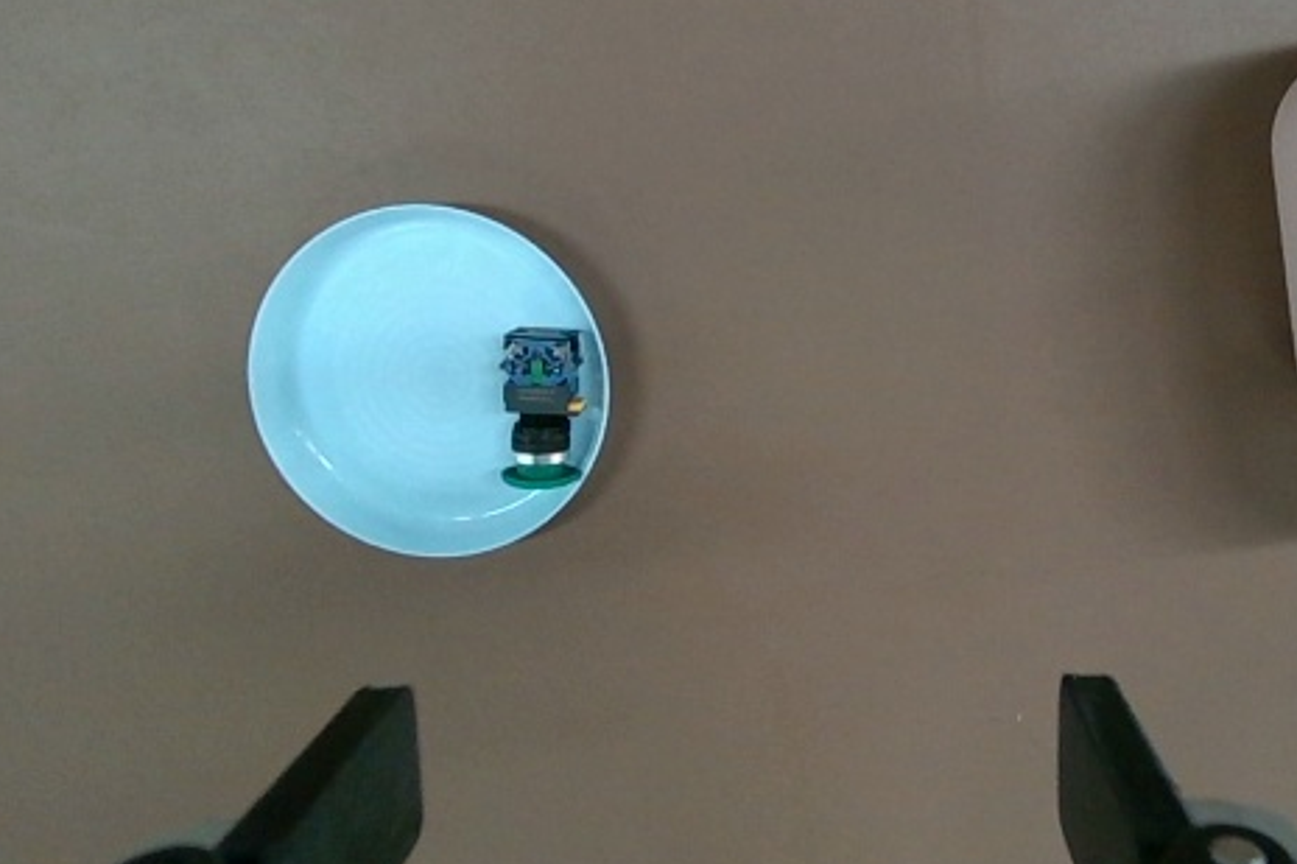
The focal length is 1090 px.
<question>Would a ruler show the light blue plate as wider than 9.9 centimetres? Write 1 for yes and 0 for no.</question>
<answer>1</answer>
